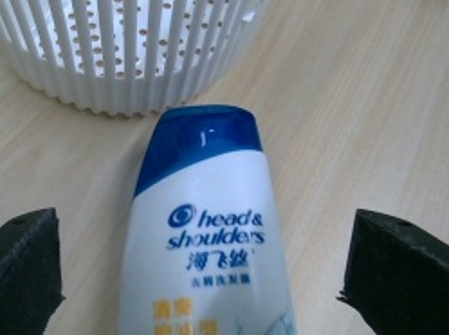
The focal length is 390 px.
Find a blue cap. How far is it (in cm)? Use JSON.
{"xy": [199, 132], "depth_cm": 14.7}
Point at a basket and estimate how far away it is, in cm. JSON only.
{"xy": [123, 51], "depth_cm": 14.2}
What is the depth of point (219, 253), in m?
0.128
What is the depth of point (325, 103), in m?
0.200
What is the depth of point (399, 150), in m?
0.194
